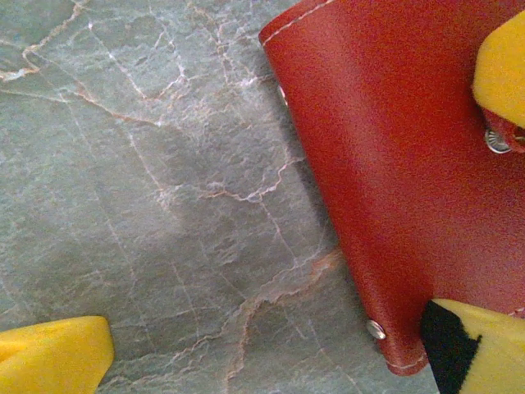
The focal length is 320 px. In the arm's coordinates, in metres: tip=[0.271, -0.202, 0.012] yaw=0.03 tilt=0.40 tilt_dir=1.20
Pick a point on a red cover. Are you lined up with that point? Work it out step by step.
Red cover: pixel (425, 204)
Going straight down, the gripper lands at: (260, 311)
Gap right in the image: about 0.042 m
Gap up in the image: about 0.033 m
Image right, in the arm's axes = (cos(yaw), sin(yaw)) = (cos(0.03), sin(0.03)) = (1.000, 0.030)
Image up, in the arm's axes = (-sin(yaw), cos(yaw)) = (-0.030, 1.000)
Move = gap right * image right + gap up * image up = 0.042 * (1.000, 0.030) + 0.033 * (-0.030, 1.000) = (0.041, 0.034) m
New position = tip + move = (0.271, -0.202) + (0.041, 0.034) = (0.312, -0.168) m
Distance to move = sqrt(0.041^2 + 0.034^2) = 0.053 m
Lined up (within 0.02 m)? 0.053 >= 0.02, so no
